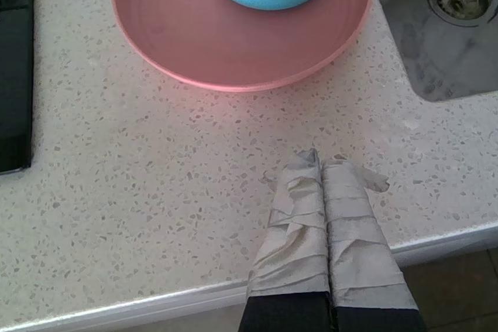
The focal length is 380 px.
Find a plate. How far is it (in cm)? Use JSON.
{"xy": [232, 44], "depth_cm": 29.2}
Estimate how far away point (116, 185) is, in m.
0.26
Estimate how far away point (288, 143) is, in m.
0.27
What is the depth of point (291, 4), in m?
0.29
